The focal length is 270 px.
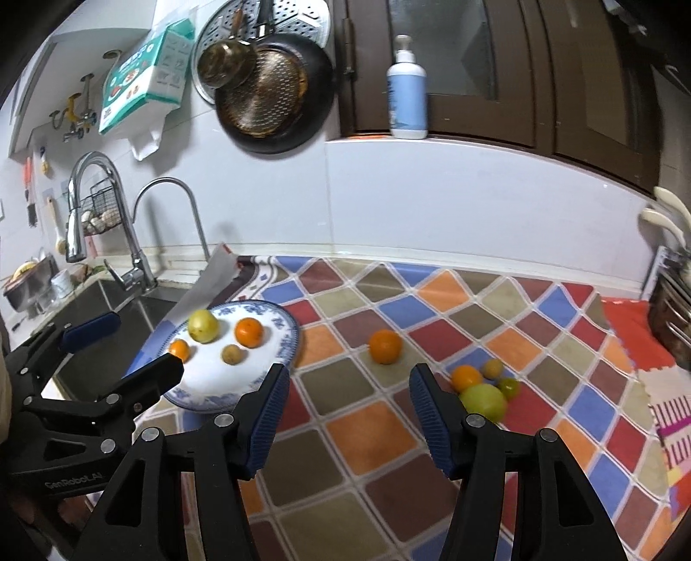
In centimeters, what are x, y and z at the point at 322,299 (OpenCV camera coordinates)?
(-4.5, 0.4, 43.8)

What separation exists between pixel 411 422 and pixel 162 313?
1.700ft

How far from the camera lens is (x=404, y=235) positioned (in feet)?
1.437

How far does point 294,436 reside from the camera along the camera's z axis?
0.764ft

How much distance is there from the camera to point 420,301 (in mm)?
419

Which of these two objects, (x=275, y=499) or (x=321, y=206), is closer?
(x=275, y=499)

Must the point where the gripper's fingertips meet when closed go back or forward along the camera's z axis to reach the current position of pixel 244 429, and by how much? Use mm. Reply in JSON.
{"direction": "back", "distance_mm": 57}

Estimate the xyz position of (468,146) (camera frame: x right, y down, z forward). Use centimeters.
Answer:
(18.1, -23.0, 32.8)

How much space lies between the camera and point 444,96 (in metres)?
0.342

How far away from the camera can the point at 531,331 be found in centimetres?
33.4

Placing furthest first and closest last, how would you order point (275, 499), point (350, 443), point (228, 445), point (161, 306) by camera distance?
point (161, 306) > point (350, 443) > point (275, 499) > point (228, 445)

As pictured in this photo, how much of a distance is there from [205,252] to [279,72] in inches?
13.33

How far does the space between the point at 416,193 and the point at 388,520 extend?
42.5 cm

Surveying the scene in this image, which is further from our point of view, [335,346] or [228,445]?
[335,346]

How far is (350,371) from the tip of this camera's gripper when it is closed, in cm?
18.2

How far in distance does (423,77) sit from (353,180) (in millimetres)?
213

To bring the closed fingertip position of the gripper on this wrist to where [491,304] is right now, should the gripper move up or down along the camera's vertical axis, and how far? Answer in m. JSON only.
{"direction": "up", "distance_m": 0.024}

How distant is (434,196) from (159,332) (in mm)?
507

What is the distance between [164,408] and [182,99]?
1.871ft

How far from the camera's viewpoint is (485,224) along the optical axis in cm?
38.8

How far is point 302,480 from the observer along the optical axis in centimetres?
19.3

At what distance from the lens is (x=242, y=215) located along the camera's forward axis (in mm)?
488

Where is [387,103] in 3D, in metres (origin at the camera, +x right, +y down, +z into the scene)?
(0.066, -0.338, 0.373)

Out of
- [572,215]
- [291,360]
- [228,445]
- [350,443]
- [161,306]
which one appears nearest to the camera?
[228,445]

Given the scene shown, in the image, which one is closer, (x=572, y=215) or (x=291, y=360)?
(x=291, y=360)

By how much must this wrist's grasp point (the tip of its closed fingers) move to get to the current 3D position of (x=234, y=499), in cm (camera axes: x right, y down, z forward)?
(-2.8, 1.1, -8.5)

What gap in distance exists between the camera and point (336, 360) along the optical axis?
12.59 inches
